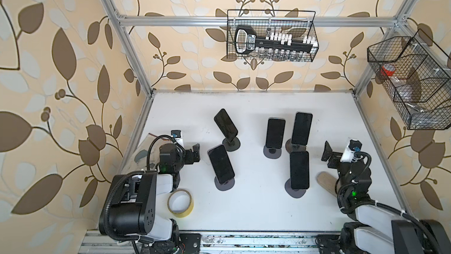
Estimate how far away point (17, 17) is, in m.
0.542
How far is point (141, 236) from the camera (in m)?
0.505
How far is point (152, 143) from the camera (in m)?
0.833
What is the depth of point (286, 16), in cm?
92.3
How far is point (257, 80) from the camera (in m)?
1.207
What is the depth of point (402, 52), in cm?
87.1
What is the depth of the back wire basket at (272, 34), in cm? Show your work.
Edge pixels: (272, 60), (273, 9)
Actual size ≈ 21.7 cm
Apparent size = √((273 - 272)² + (60 - 9)²) = 51 px
Focal length ≈ 220 px
Distance from the camera = focal length × actual size / apparent size = 220 × 21.7 / 51 = 93.6 cm
